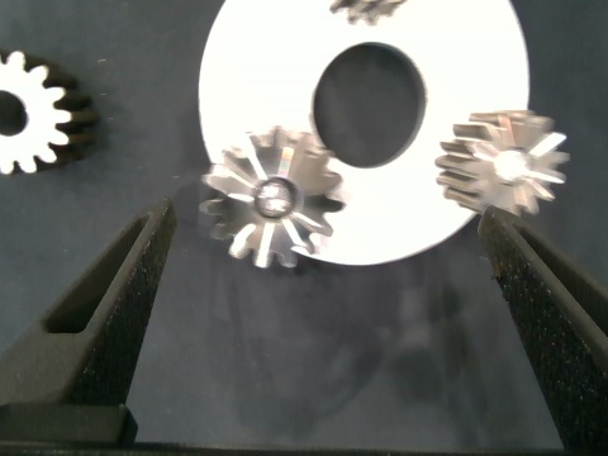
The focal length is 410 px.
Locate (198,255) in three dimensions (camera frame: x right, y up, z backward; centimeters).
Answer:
(-4.8, -1.2, -18.4)

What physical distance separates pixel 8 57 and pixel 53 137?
37 mm

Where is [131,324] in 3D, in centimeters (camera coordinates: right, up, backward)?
(-3.9, -2.2, -9.1)

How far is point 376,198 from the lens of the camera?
18.6 centimetres

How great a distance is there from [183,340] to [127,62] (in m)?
0.124

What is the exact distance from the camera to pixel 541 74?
0.187 metres

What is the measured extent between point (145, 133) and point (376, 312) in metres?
0.135

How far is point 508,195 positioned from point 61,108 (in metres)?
0.170

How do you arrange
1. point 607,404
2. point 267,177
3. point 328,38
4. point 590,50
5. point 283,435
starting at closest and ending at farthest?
1. point 607,404
2. point 267,177
3. point 328,38
4. point 590,50
5. point 283,435

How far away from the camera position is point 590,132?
0.199m

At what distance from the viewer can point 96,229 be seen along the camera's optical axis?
174mm

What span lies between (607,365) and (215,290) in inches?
5.90

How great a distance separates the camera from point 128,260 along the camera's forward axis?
0.094 m

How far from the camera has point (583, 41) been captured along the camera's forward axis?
7.34 inches

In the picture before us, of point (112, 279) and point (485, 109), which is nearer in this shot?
point (112, 279)

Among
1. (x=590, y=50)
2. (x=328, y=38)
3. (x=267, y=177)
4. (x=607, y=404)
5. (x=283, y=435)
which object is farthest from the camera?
(x=283, y=435)

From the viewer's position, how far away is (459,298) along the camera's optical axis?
0.211 meters

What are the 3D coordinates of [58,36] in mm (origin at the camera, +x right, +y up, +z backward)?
(-94, 73, -153)

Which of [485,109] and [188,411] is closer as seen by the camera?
[485,109]

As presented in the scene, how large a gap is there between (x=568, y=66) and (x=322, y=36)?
11.5cm

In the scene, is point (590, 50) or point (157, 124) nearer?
point (157, 124)

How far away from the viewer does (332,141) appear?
0.179 m

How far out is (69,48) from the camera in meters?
0.155
